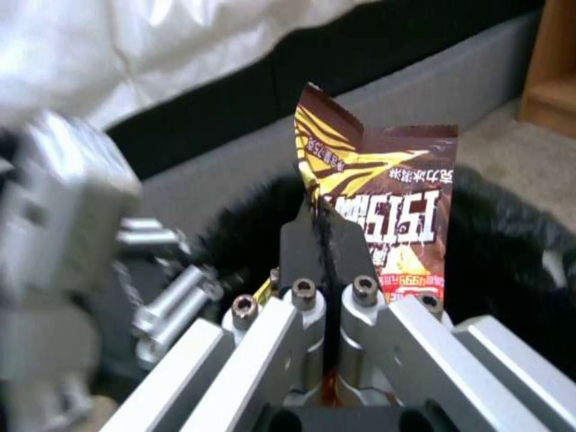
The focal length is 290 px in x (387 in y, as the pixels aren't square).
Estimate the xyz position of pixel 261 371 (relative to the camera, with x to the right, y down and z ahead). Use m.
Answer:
(-0.006, 0.026, 0.066)

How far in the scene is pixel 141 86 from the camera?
0.452m

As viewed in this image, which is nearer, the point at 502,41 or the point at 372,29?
the point at 372,29

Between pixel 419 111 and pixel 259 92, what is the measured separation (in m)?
0.409

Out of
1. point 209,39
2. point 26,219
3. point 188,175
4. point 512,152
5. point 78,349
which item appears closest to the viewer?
point 26,219

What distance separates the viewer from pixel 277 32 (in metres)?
0.493

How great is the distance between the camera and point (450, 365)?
0.210ft

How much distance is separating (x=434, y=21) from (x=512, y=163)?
1.075 ft

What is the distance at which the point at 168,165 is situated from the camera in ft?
1.839

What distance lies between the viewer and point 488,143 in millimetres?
797

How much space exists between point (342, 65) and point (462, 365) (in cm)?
64.3

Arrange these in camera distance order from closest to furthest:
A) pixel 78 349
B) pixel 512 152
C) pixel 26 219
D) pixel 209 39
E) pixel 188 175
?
1. pixel 26 219
2. pixel 78 349
3. pixel 209 39
4. pixel 188 175
5. pixel 512 152

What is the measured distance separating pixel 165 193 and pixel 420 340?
0.571m

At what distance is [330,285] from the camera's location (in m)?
0.101

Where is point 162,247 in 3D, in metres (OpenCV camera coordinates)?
(-0.077, 0.014, 0.180)

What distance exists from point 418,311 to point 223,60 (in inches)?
18.42

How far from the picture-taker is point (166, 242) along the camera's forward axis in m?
0.182

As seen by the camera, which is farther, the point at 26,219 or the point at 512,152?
the point at 512,152

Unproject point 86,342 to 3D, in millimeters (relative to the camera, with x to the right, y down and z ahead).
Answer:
(-98, 45, 141)

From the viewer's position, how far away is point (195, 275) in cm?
17.8

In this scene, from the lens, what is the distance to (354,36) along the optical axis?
24.58 inches

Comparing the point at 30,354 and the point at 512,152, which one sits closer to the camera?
the point at 30,354
